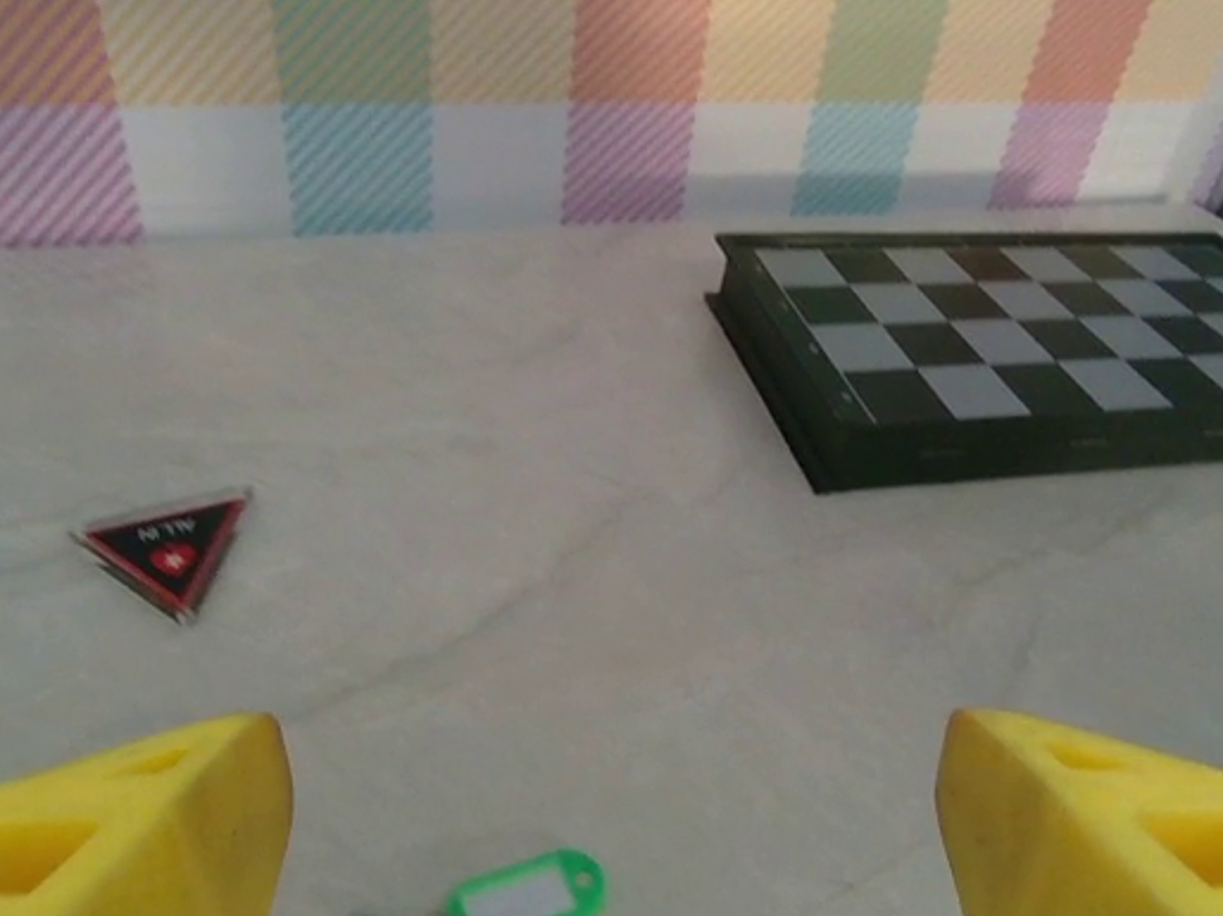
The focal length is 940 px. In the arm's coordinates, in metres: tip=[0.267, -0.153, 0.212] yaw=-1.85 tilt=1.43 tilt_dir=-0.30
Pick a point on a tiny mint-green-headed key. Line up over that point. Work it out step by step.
Tiny mint-green-headed key: at (524, 900)
Spot straight below the gripper: below the image
Gap right in the image ≈ -0.001 m
Gap up in the image ≈ 0.086 m
Image right, in the arm's axes = (cos(yaw), sin(yaw)) = (cos(-1.85), sin(-1.85)) = (-0.276, -0.961)
Image up, in the arm's axes = (-sin(yaw), cos(yaw)) = (0.961, -0.276)
Move = gap right × image right + gap up × image up = -0.001 × (-0.276, -0.961) + 0.086 × (0.961, -0.276) = (0.083, -0.023) m
Target = tip + move = (0.267, -0.153) + (0.083, -0.023) = (0.350, -0.176) m
Distance to move = √(0.083² + (-0.023)²) = 0.086 m
Already lined up (within 0.02 m)? 0.086 ≥ 0.02, so no
